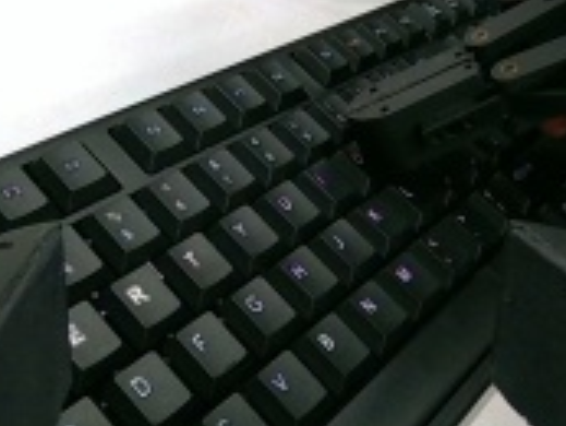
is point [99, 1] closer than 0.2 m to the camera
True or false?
false
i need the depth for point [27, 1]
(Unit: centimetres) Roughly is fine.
26 cm
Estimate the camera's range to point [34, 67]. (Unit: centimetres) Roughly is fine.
24 cm
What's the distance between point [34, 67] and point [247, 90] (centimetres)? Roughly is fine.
7 cm
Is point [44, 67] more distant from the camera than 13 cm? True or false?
true
